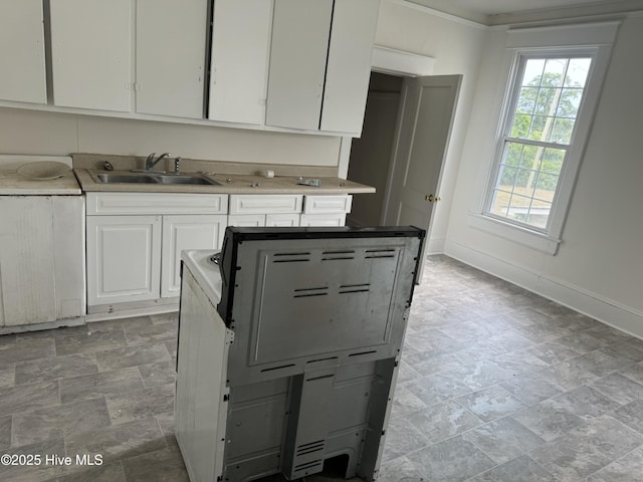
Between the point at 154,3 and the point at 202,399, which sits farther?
the point at 154,3

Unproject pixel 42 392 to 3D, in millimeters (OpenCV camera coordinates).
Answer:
(-1371, 743, 2205)

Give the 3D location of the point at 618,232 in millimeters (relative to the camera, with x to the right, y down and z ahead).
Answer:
(2517, -72, 3803)

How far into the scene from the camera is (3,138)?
2.88 meters

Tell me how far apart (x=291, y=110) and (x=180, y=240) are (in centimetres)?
131

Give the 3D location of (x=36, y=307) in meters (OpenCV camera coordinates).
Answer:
(-1.70, 0.40, 2.67)

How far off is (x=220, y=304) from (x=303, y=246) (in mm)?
302

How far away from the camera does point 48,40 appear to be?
8.65 ft

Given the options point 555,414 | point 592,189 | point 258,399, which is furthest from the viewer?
point 592,189

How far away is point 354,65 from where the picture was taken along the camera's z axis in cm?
361

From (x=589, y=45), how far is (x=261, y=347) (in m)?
4.12

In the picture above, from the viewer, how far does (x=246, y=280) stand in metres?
1.28

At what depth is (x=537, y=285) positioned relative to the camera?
174 inches

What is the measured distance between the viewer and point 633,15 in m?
3.63

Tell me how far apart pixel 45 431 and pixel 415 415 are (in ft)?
5.75

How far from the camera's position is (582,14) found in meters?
4.00

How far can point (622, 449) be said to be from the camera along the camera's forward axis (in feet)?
7.58

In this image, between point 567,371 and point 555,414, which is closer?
point 555,414

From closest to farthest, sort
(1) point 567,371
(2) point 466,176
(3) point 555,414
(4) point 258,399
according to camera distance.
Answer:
(4) point 258,399
(3) point 555,414
(1) point 567,371
(2) point 466,176

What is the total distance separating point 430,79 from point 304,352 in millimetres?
3433

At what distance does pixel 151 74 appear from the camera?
2.92 m

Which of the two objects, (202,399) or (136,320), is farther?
(136,320)

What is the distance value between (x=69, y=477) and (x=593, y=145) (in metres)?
4.38
